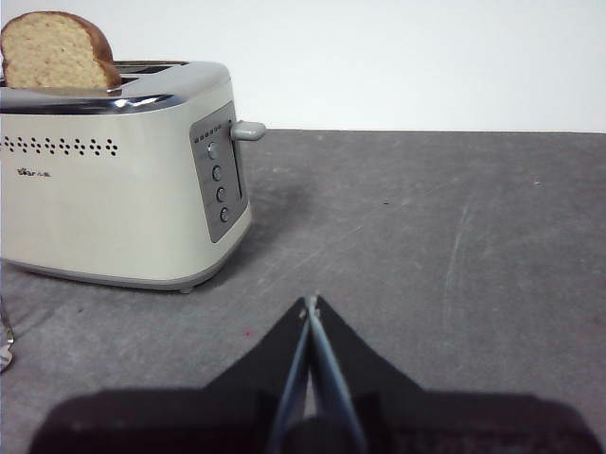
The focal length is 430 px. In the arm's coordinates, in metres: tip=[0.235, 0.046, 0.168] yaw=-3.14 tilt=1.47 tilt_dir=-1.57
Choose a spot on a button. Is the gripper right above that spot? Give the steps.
Button: pixel (213, 151)
Where the gripper would land: below the image
Error right in the image ≈ -0.085 m
Error up in the image ≈ 0.258 m
Image right, in the arm's axes = (cos(yaw), sin(yaw)) = (cos(-3.14), sin(-3.14)) = (-1.000, -0.002)
Image up, in the arm's axes = (-sin(yaw), cos(yaw)) = (0.002, -1.000)
Move = error right * image right + error up * image up = -0.085 * (-1.000, -0.002) + 0.258 * (0.002, -1.000) = (0.086, -0.258) m
Target = tip + move = (0.235, 0.046) + (0.086, -0.258) = (0.321, -0.212) m
Distance to move = sqrt(0.086^2 + (-0.258)^2) = 0.272 m
Lined up (within 0.02 m)? 0.272 >= 0.02, so no
